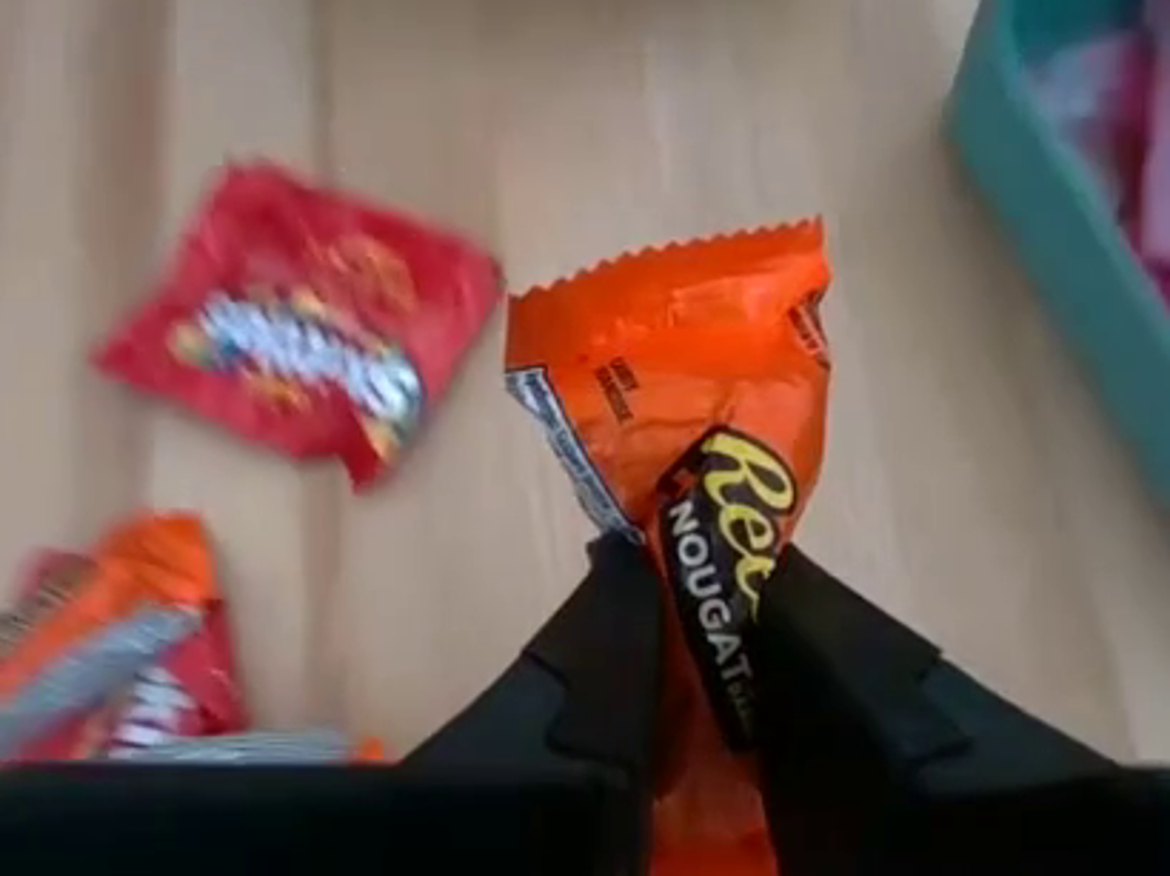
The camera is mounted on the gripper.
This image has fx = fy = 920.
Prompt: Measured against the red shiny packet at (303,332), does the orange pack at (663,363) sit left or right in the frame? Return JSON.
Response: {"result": "right"}

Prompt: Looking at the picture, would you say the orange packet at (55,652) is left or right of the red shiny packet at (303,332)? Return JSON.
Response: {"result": "left"}

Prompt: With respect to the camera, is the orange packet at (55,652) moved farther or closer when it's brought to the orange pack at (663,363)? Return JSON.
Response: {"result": "closer"}

